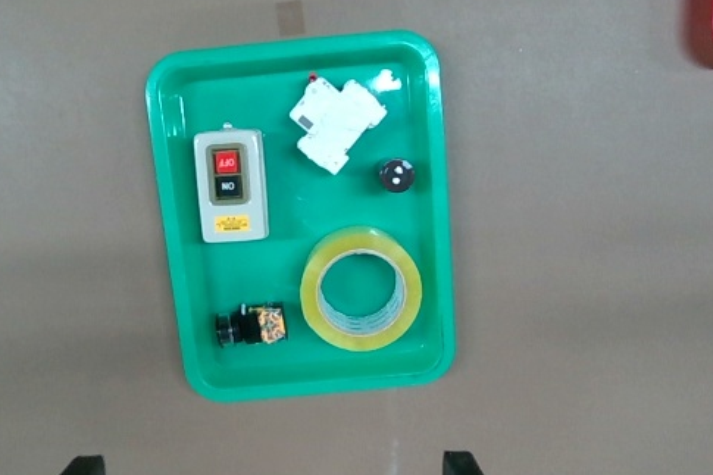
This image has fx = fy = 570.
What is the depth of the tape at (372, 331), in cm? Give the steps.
Real size ≈ 11.5 cm
Edge pixels: (360, 227), (360, 350)
Apparent size = 350 − 227 = 123 px
Depth = focal length × real size / apparent size = 570 × 11.5 / 123 = 53.3 cm
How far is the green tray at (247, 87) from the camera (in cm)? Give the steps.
Real size ≈ 33.1 cm
Edge pixels: (289, 41), (320, 392)
Apparent size = √((320 − 289)² + (392 − 41)²) = 352 px
Depth = focal length × real size / apparent size = 570 × 33.1 / 352 = 53.6 cm
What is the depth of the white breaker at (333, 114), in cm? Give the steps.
Real size ≈ 7.6 cm
Edge pixels: (303, 151), (359, 85)
Apparent size = √((359 − 303)² + (151 − 85)²) = 87 px
Depth = focal length × real size / apparent size = 570 × 7.6 / 87 = 49.8 cm
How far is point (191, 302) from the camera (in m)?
0.541
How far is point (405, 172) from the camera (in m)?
0.499
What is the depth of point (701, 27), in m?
0.521
